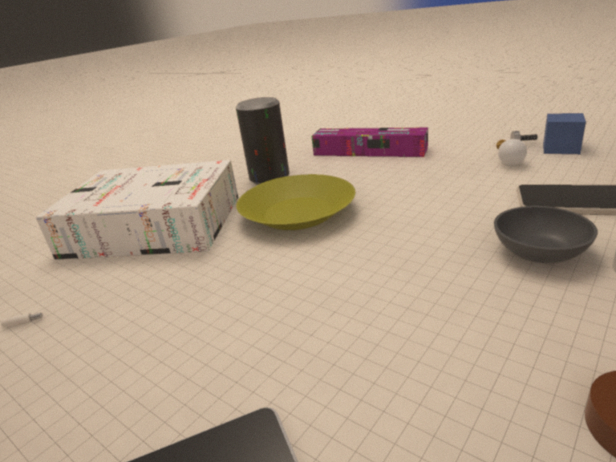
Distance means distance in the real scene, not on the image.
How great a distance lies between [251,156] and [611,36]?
158.1 centimetres

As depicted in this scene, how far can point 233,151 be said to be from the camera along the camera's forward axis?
2.854 feet

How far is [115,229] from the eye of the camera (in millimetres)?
522

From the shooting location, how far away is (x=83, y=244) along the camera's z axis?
536 mm

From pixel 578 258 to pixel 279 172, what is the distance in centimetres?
41.6

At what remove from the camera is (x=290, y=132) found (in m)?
0.945

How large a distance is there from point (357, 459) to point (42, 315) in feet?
1.125

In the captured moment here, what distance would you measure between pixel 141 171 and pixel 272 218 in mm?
210

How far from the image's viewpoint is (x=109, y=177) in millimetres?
623

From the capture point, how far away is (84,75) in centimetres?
247.6

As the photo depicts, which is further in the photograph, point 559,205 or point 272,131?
point 272,131

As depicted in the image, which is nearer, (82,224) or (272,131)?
(82,224)

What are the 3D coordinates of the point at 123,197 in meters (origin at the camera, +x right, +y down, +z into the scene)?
(-0.226, -0.041, 0.547)

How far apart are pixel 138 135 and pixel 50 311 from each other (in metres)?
0.723

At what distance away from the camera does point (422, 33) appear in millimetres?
2404

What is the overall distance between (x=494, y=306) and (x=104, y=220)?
0.426m

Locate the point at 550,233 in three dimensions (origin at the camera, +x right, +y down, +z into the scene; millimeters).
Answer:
(251, 3, 460)

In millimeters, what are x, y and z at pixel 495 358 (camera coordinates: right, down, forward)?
(139, 95, 329)

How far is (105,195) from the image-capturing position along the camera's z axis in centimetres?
56.2

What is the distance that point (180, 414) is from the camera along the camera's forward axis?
318 millimetres
